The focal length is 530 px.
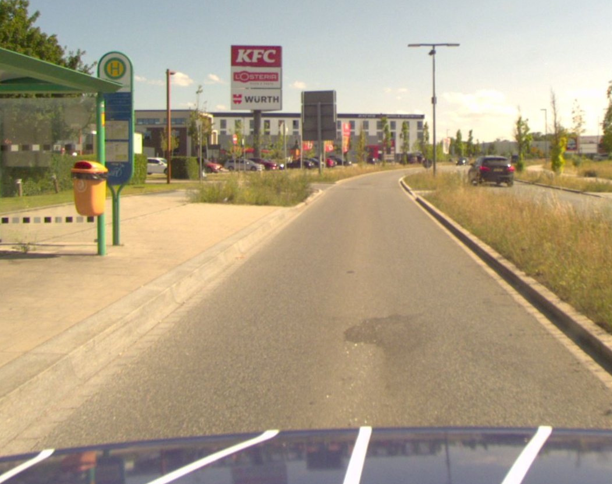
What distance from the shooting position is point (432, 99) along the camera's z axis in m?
25.1

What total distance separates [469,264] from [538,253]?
1542 mm

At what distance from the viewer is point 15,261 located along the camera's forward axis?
793cm

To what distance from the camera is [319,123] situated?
120 ft

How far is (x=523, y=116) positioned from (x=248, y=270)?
36470 mm

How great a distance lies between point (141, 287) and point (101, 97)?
2708 millimetres

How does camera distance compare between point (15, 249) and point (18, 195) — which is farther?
point (18, 195)

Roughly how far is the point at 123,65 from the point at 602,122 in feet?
118

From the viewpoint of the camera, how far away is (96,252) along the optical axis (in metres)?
7.75

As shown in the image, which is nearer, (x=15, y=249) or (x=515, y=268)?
(x=515, y=268)

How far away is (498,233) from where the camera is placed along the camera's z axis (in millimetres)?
8282

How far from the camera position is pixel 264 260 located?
29.8 feet

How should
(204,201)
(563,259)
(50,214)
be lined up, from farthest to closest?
(204,201), (50,214), (563,259)

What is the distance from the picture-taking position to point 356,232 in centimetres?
1181

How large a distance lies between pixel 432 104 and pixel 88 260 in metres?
20.6

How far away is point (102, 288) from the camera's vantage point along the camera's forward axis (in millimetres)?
6641

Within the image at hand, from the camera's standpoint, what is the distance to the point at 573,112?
46.8 metres

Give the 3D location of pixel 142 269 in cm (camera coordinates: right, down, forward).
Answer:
(-216, 32, 772)

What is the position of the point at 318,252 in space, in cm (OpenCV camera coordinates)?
(30, 15, 954)

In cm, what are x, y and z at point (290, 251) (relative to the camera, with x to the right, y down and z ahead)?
(-20, 12, 977)

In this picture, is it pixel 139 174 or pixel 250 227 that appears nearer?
pixel 250 227

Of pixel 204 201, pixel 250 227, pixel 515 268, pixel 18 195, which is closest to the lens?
pixel 515 268

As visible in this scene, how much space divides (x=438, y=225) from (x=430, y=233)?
138cm
